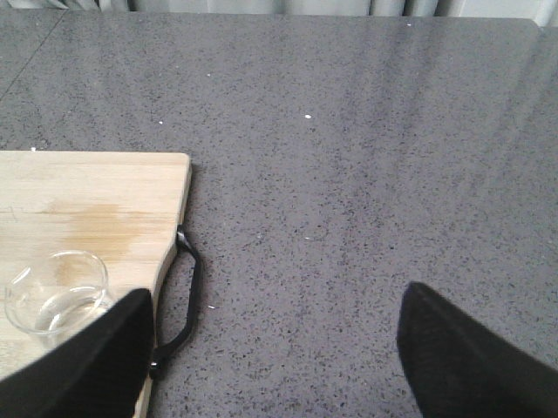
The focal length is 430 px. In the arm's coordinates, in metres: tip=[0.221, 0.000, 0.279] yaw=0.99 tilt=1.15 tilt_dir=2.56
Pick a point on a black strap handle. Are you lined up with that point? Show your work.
Black strap handle: at (187, 331)
Spot straight below the gripper: below the image
Gap right in the image ~ -0.063 m
Gap up in the image ~ 0.076 m
Image right, in the arm's axes = (cos(yaw), sin(yaw)) = (cos(0.99), sin(0.99)) = (0.549, 0.836)
Image up, in the arm's axes = (-sin(yaw), cos(yaw)) = (-0.836, 0.549)
Move = gap right * image right + gap up * image up = -0.063 * (0.549, 0.836) + 0.076 * (-0.836, 0.549) = (-0.098, -0.011) m
Goal = tip + move = (0.221, 0.000) + (-0.098, -0.011) = (0.123, -0.011) m
Length of the move = sqrt((-0.098)**2 + (-0.011)**2) = 0.099 m
Lined up (within 0.02 m)? 0.099 >= 0.02, so no
